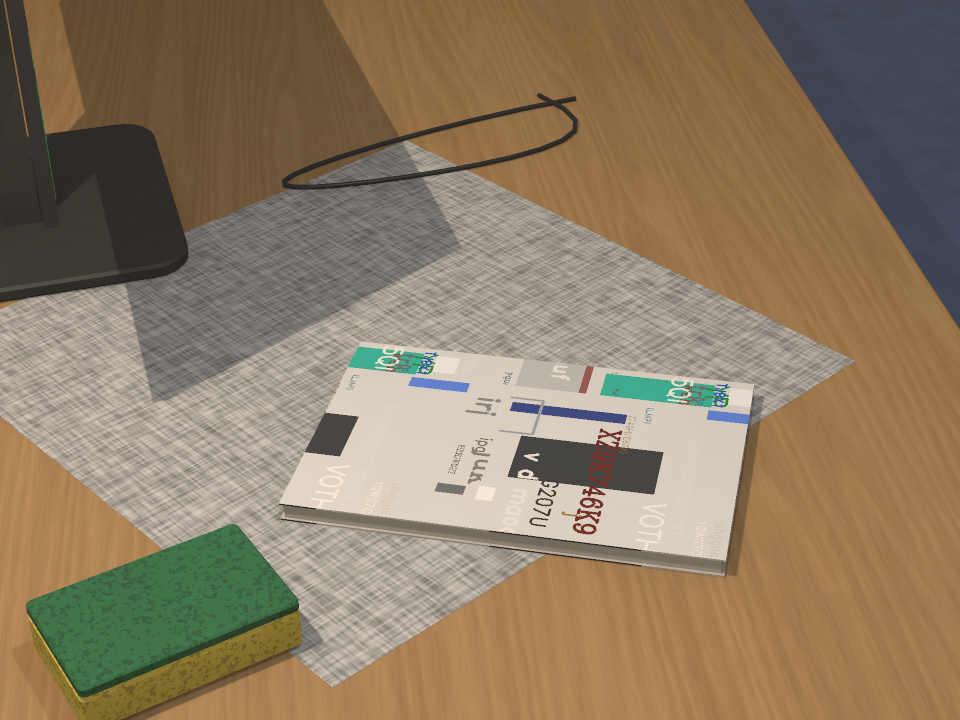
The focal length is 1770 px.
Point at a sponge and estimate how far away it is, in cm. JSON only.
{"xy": [163, 624], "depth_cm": 83.2}
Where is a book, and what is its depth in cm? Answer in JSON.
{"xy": [529, 457], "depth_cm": 96.6}
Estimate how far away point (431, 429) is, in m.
0.989
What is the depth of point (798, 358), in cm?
106.3
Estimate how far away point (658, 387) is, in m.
1.020
